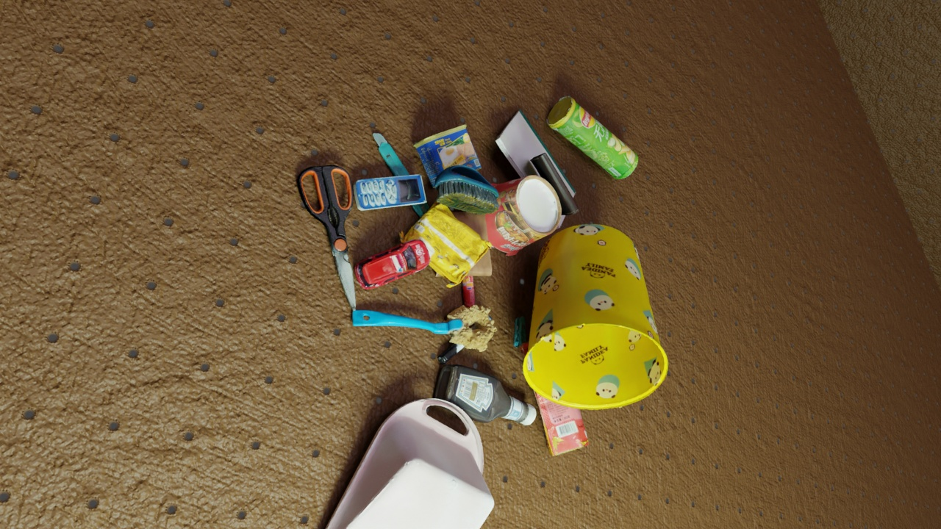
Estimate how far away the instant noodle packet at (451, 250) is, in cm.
111.4
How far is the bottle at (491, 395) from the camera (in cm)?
113.0
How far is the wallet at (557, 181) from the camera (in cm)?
123.7
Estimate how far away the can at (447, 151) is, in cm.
117.1
